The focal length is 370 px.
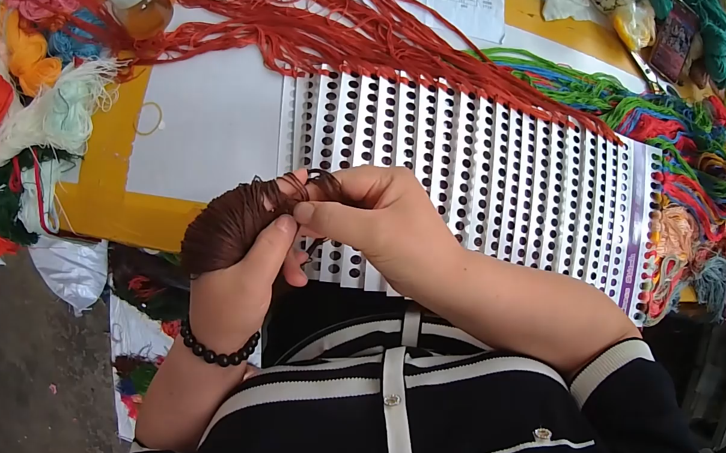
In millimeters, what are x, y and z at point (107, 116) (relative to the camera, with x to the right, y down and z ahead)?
(-347, -149, 405)

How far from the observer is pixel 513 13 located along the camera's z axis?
1.485 ft

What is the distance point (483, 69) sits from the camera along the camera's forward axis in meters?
0.426

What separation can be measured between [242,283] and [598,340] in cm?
29.3

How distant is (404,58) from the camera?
421 mm

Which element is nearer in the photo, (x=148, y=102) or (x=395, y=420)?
(x=395, y=420)

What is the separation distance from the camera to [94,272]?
0.774 meters

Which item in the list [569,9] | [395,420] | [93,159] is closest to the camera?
[395,420]

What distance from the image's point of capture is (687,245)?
39.9 cm

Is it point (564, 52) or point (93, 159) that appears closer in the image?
point (93, 159)

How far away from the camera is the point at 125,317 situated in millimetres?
982

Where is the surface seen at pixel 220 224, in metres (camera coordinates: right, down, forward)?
(-0.094, -0.001, 0.235)

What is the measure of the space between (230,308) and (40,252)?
2.796 feet

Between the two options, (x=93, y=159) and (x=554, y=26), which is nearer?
(x=93, y=159)

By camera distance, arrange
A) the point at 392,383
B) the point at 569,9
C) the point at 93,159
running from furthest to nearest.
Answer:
1. the point at 569,9
2. the point at 93,159
3. the point at 392,383

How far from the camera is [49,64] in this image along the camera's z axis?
1.125ft

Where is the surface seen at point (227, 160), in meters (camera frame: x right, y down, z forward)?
(-0.159, -0.078, 0.415)

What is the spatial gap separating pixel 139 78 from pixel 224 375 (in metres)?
0.402

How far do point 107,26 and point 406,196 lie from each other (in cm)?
49.9

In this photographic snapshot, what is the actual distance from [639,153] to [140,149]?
0.654m

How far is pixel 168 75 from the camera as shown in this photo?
0.414 m

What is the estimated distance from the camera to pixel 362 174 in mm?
261

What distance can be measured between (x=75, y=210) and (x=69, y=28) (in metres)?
0.273
